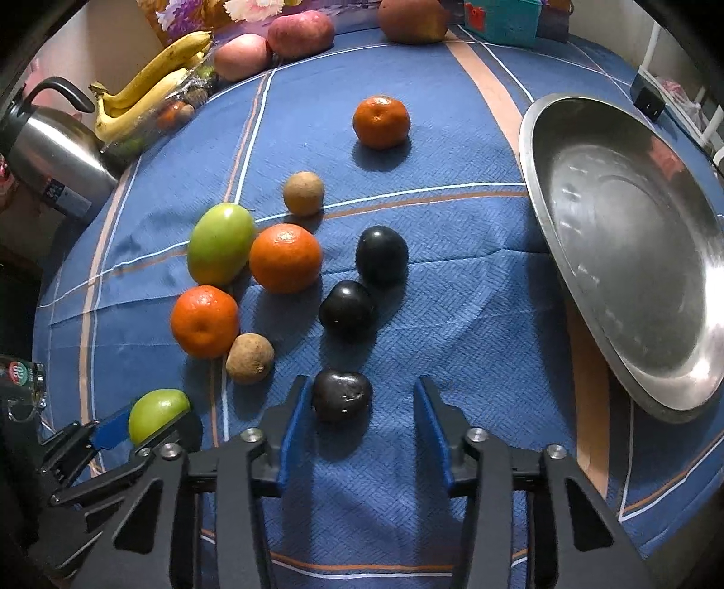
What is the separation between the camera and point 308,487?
123 mm

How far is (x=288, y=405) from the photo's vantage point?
9.6cm

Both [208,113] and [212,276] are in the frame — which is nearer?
[212,276]

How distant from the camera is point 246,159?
185mm

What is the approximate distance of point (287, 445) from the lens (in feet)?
0.250

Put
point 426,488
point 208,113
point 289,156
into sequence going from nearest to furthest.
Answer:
1. point 426,488
2. point 289,156
3. point 208,113

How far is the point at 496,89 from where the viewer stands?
0.154 metres

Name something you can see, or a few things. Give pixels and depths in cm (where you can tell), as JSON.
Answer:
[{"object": "steel bowl", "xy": [634, 254]}, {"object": "kettle", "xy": [54, 154]}, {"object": "dark plum", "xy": [342, 394], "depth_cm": 11.4}]

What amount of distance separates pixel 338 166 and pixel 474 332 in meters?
0.130

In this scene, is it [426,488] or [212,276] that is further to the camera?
[212,276]

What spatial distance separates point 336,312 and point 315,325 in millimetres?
25

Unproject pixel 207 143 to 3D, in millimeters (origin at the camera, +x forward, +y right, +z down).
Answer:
(206, -151, -165)

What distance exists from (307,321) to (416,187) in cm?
9.8

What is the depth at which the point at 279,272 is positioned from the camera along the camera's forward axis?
0.125 metres

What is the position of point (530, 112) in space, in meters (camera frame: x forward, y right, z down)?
(0.112, 0.102, -0.120)

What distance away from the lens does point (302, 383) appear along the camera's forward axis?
0.370 ft

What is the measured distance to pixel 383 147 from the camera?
154 millimetres

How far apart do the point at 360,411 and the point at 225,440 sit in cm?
8.9
